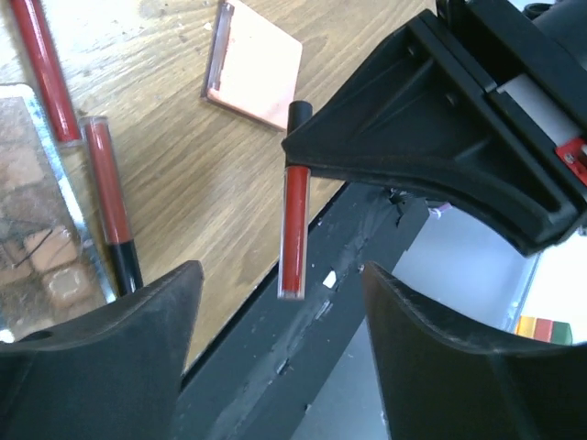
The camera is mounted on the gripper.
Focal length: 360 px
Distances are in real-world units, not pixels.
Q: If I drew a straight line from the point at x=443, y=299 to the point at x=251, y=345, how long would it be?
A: Somewhere around 12.6 inches.
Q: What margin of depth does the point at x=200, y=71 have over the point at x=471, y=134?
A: That's about 3.6 inches.
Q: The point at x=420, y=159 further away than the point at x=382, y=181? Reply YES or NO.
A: NO.
